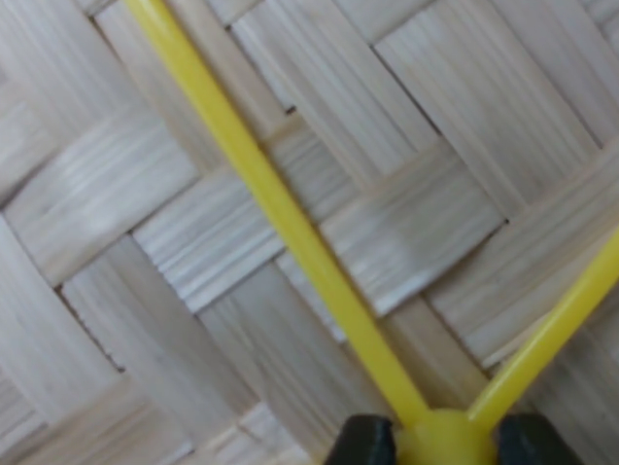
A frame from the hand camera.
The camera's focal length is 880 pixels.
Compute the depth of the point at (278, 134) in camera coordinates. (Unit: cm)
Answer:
About 11.2 centimeters.
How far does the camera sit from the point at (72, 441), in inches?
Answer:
About 4.7 inches.
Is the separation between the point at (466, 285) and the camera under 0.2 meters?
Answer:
Yes.
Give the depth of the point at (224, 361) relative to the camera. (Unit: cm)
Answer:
About 11.6 centimeters.
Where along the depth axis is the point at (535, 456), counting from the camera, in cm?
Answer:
About 9.7 centimeters.
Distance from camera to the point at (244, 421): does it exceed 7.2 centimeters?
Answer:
Yes.
